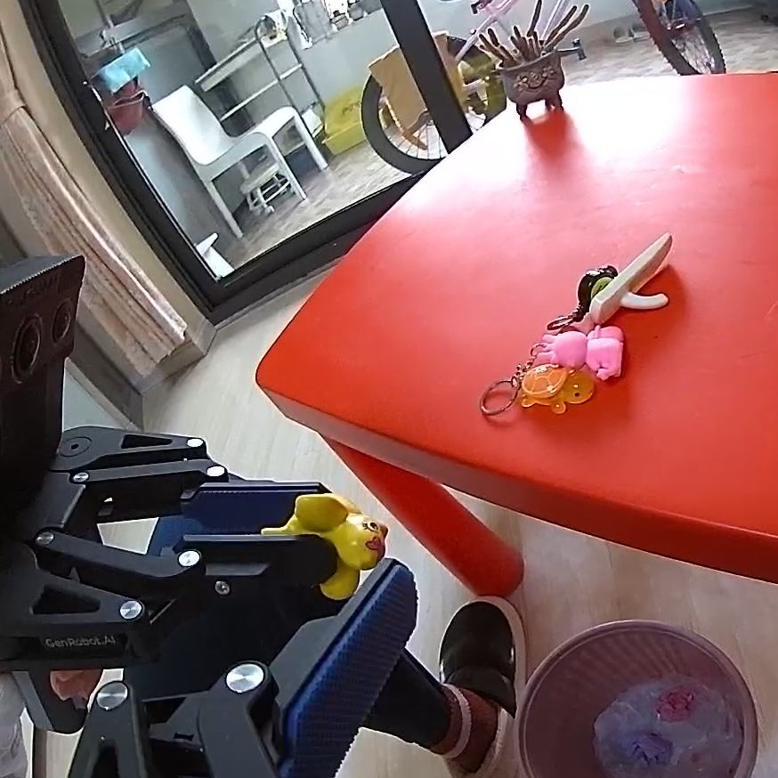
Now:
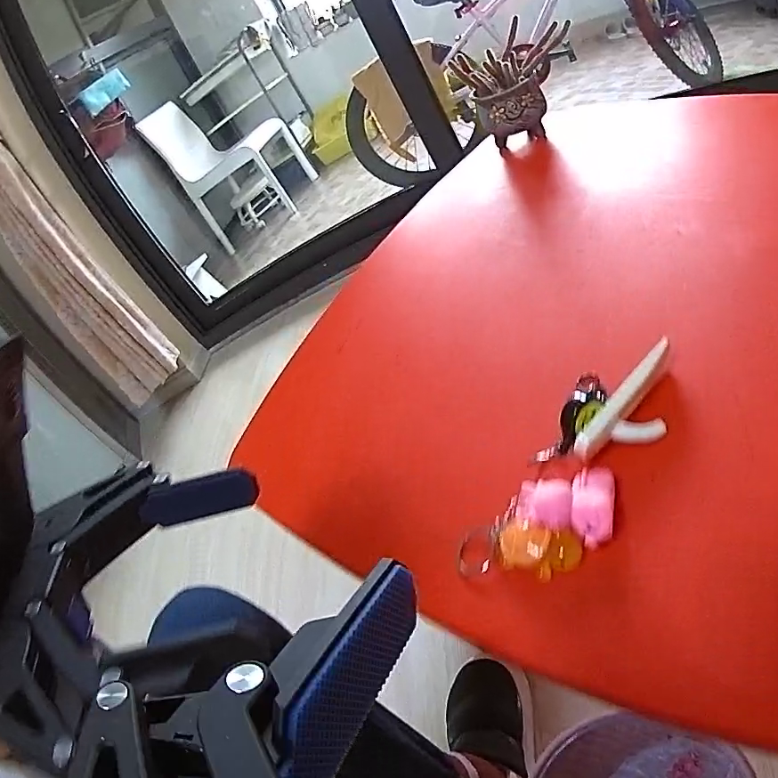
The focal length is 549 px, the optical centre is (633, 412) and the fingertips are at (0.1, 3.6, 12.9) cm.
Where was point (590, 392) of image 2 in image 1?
[603, 271]
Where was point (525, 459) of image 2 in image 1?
[544, 326]
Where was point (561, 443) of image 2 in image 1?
[576, 311]
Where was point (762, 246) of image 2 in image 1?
[757, 179]
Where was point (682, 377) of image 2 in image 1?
[683, 269]
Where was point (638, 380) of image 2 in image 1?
[646, 259]
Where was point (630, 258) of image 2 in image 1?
[640, 189]
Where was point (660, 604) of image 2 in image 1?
[661, 426]
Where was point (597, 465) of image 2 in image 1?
[608, 325]
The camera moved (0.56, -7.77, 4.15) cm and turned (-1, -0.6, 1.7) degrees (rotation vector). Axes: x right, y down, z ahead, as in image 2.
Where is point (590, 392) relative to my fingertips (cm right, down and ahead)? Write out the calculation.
Match in image 1: (603, 271)
Lens distortion: small
With the camera's turn undone = (603, 271) rotated by (1, 0.6, -1.7) degrees = (604, 262)
Parallax in y = 262 - 392 = -130 px
Pixels from centre = 262 - 412 = -150 px
Depth = (focal length * move down - pixels from centre * move ahead) / parallax = (549 * (-7.77) - (-150) * 4.15) / (-130) = (-4265.73 - (-622.5)) / (-130) = -3643.23 / (-130) = 28.0 cm
Right of the camera = (x - centre x) * depth / focal length = (590 - 633) * 28.0 / 549 = -2.2 cm
Down from the camera = (y - centre y) * depth / focal length = (392 - 412) * 28.0 / 549 = -1.0 cm
Offset = (right, down, depth) - fingertips = (-2.2, -1.0, 28.0) - (0.1, 3.6, 12.9) = (-2.3, -4.6, 15.1) cm
Would closing now pinch that exact spot? no
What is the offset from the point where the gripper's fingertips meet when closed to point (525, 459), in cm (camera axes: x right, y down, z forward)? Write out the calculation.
Match in image 1: (544, 326)
Lens distortion: small
With the camera's turn undone = (544, 326) rotated by (1, 0.6, -1.7) degrees = (547, 319)
Parallax in y = 319 - 459 = -140 px
Pixels from centre = 319 - 412 = -93 px
Depth = (focal length * move down - pixels from centre * move ahead) / parallax = (549 * (-7.77) - (-93) * 4.15) / (-140) = (-4265.73 - (-385.95)) / (-140) = -3879.78 / (-140) = 27.7 cm
Right of the camera = (x - centre x) * depth / focal length = (525 - 633) * 27.7 / 549 = -5.4 cm
Down from the camera = (y - centre y) * depth / focal length = (459 - 412) * 27.7 / 549 = 2.4 cm
Offset = (right, down, depth) - fingertips = (-5.4, 2.4, 27.7) - (0.1, 3.6, 12.9) = (-5.5, -1.2, 14.8) cm
Would closing now pinch that exact spot? no
